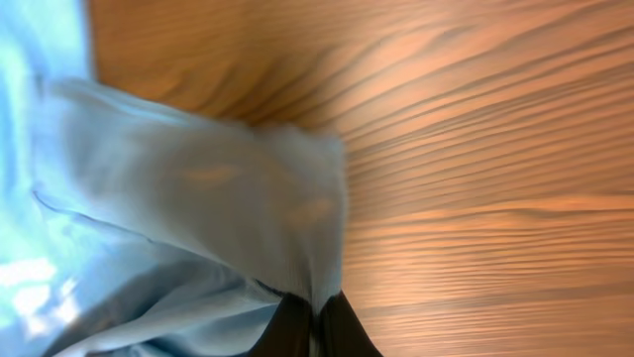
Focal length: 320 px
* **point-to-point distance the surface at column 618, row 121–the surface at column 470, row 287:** 0.143 m
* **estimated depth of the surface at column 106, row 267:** 0.250 m
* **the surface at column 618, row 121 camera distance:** 0.199 m
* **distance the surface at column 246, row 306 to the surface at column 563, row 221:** 0.232 m
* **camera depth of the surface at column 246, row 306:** 0.238 m
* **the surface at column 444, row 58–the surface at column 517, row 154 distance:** 0.079 m
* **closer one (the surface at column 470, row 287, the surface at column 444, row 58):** the surface at column 444, row 58
